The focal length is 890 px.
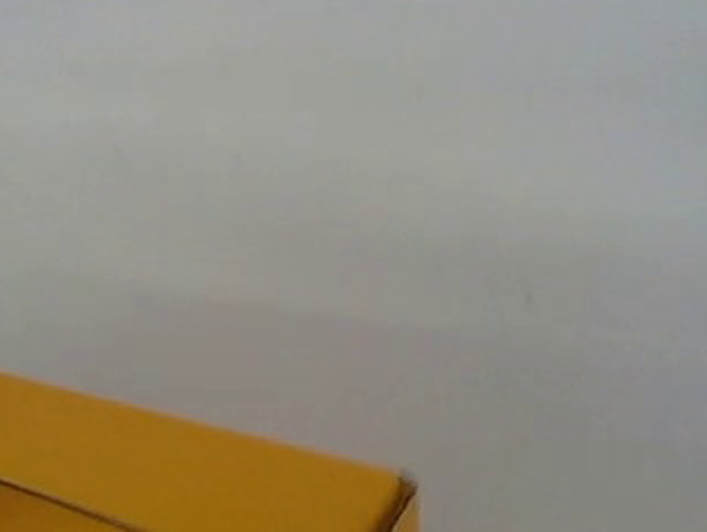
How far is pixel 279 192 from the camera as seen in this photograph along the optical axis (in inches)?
14.70

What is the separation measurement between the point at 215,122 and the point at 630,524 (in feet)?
0.787

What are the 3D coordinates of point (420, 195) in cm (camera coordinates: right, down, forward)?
(2.5, -2.8, 35.8)

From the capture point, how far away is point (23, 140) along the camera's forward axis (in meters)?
0.425

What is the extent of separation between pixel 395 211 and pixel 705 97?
122 millimetres

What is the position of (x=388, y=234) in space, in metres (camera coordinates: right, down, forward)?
(0.013, -0.012, 0.351)

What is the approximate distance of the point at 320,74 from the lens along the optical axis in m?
0.408

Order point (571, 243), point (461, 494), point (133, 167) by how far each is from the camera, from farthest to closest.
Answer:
point (133, 167)
point (571, 243)
point (461, 494)

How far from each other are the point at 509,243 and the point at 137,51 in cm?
22.1

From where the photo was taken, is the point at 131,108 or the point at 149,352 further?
the point at 131,108

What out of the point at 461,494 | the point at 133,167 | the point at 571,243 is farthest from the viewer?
the point at 133,167

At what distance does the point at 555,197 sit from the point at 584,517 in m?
0.121

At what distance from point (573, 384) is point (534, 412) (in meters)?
0.016

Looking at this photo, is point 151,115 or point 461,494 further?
point 151,115

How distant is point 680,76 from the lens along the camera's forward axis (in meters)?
0.367

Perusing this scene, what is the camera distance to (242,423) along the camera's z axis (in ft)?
1.037

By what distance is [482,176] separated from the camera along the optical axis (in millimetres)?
358

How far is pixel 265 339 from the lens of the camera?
13.17 inches

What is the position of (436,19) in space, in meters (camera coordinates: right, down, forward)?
(0.036, -0.110, 0.413)

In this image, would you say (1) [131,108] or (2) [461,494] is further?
(1) [131,108]

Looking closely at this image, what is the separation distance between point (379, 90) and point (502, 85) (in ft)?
0.168

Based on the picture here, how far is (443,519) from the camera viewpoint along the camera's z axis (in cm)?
28.6

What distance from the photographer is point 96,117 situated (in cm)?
42.3
